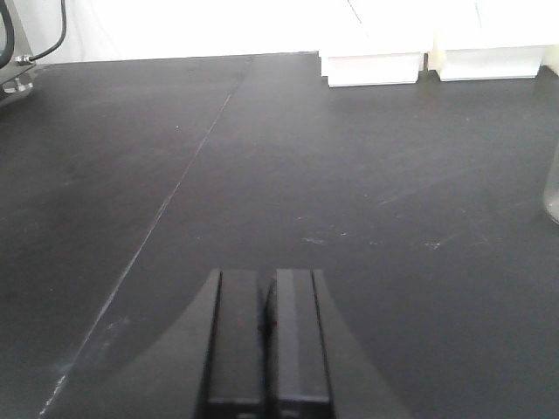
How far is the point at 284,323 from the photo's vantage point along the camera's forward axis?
0.089m

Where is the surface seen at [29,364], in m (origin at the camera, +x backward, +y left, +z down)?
(-0.265, 0.147, 0.106)

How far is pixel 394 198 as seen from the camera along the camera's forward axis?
38.3 cm

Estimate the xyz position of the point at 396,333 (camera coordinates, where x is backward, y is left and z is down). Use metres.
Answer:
(-0.260, -0.076, 0.086)

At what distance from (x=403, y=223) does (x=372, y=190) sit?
0.179 ft

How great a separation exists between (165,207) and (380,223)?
19.7 cm

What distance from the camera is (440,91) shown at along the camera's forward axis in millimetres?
597

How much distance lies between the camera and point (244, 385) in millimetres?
76

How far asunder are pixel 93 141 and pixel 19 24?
42.7cm

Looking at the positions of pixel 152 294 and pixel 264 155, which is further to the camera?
pixel 264 155

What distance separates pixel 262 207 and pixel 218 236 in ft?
0.174

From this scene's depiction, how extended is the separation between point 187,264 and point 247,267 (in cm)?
4.8

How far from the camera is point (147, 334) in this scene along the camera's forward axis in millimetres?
277

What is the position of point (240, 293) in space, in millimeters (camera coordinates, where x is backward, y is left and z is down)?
(-101, 7, 24)

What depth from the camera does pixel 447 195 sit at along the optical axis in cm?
38.1

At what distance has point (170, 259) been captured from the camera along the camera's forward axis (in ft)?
1.117

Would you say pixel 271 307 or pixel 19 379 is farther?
pixel 19 379

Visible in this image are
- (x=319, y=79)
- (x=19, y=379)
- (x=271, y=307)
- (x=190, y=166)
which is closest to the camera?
(x=271, y=307)

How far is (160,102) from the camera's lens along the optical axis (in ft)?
2.196

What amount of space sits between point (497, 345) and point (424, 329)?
39mm

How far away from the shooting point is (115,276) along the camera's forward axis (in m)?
0.329

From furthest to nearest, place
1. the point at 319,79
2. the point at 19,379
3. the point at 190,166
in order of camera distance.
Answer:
the point at 319,79 → the point at 190,166 → the point at 19,379

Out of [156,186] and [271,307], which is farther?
[156,186]
